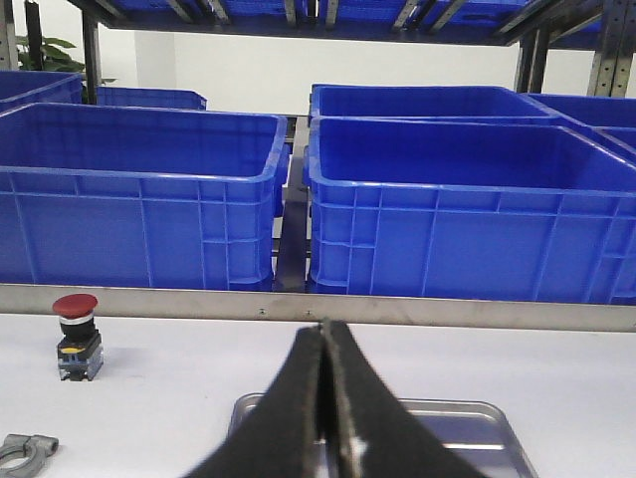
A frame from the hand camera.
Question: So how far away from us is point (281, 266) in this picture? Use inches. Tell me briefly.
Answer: The distance from the camera to point (281, 266) is 25.2 in.

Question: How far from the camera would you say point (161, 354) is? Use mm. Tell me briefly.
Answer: The distance from the camera to point (161, 354) is 519 mm.

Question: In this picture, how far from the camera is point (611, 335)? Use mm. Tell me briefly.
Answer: The distance from the camera to point (611, 335) is 597 mm.

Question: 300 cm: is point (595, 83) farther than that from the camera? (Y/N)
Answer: N.

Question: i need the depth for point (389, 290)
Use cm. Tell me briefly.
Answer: The camera sees point (389, 290) at a depth of 59.9 cm.

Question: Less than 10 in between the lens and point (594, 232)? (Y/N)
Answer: N.

